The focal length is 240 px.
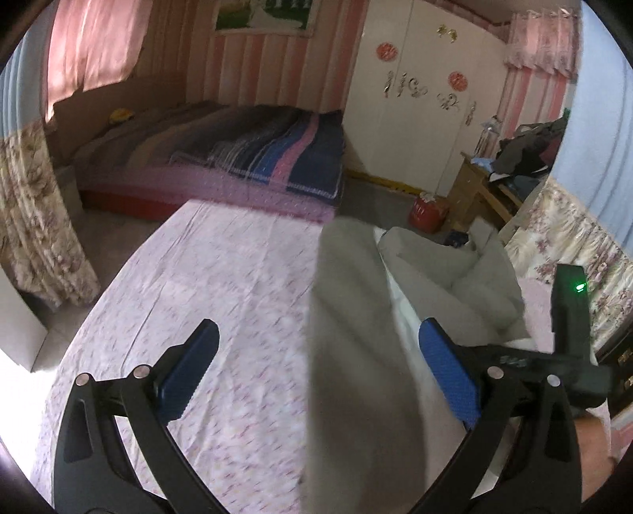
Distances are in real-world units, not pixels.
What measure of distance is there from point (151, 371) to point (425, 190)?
110.88 inches

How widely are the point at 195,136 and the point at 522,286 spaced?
1.745m

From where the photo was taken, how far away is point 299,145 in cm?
139.4

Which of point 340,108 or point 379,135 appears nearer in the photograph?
point 379,135

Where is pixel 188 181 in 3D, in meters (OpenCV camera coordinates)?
(-0.701, -0.391, 1.166)

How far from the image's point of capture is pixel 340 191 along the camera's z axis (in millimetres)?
1150

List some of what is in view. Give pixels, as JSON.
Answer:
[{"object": "garment", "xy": [356, 315]}]

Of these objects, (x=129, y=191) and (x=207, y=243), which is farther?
(x=129, y=191)

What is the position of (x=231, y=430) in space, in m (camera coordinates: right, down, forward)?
(-0.078, 0.161, 0.169)

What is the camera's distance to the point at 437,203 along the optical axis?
187.0cm

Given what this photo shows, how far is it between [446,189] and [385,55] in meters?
1.580

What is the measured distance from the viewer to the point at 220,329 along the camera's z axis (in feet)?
0.815

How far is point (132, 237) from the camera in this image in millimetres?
1239

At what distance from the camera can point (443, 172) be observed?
7.555 ft

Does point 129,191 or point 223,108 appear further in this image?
point 223,108

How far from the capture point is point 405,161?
7.575 feet

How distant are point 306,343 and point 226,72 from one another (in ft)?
10.851

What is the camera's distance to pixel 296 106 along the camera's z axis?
2586 millimetres
